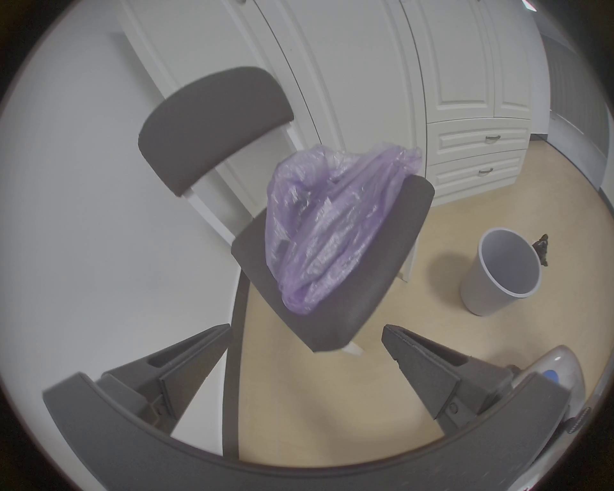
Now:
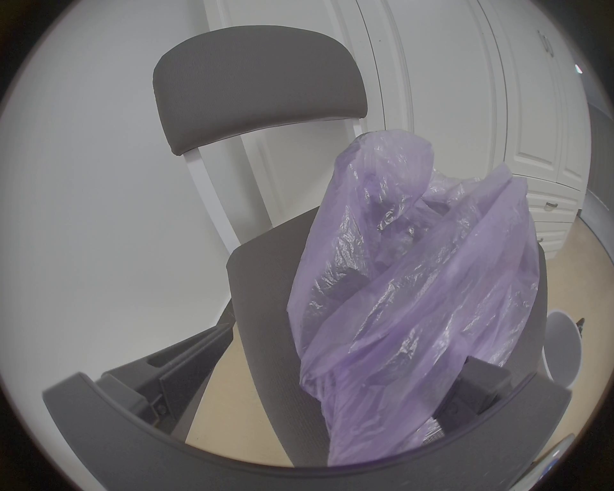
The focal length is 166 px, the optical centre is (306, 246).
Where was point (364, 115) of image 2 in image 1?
[292, 119]
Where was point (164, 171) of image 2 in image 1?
[156, 202]
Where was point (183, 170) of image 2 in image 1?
[169, 196]
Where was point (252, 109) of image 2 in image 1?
[215, 153]
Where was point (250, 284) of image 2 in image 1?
[248, 255]
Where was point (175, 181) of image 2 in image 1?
[167, 207]
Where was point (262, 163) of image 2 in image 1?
[230, 172]
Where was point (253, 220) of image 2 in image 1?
[237, 216]
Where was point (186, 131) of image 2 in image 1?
[180, 181]
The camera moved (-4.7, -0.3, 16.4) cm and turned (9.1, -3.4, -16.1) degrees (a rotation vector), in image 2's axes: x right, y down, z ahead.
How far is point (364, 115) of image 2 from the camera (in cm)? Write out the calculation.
Same point in image 1: (292, 119)
Lens distortion: too large to triangulate
Estimated depth ≈ 29.6 cm
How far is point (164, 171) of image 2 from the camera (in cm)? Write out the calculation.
Same point in image 1: (156, 202)
Lens distortion: too large to triangulate
Estimated depth ≈ 37.6 cm
